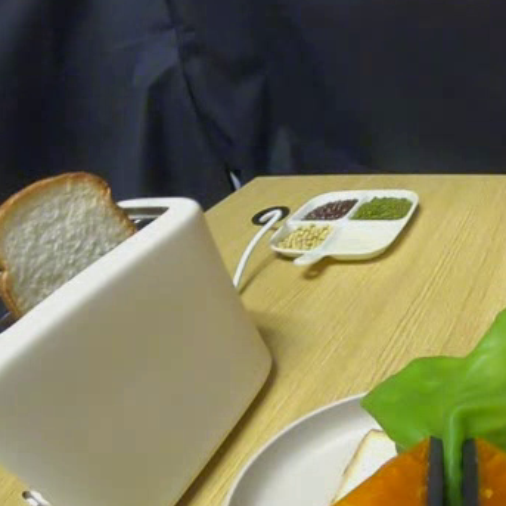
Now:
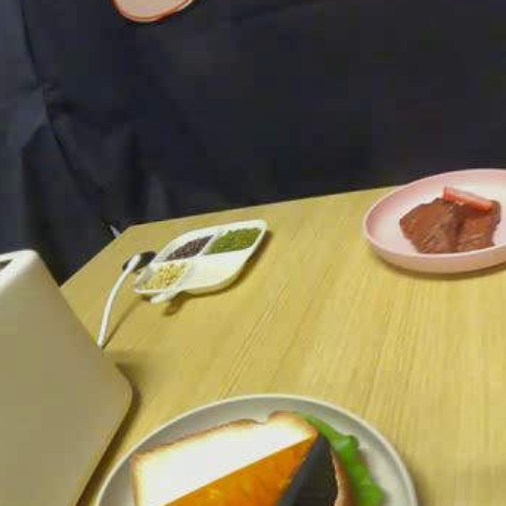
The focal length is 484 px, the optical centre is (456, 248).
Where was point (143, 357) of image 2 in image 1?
[282, 322]
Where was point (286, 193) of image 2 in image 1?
[429, 167]
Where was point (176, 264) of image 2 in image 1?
[317, 225]
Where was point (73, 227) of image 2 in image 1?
[191, 172]
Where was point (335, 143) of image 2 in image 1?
[489, 124]
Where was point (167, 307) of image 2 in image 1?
[308, 270]
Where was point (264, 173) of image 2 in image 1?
[407, 144]
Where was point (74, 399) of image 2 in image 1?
[211, 368]
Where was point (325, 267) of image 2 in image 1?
[484, 251]
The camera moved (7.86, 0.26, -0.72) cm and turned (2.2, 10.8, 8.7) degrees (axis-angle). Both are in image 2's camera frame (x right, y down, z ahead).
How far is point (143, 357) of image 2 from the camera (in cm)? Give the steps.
Same point in image 1: (282, 322)
Lens distortion: too large to triangulate
Estimated depth: about 38.2 cm
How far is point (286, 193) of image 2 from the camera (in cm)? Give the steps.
Same point in image 1: (429, 167)
Lens distortion: too large to triangulate
Estimated depth: about 85.7 cm
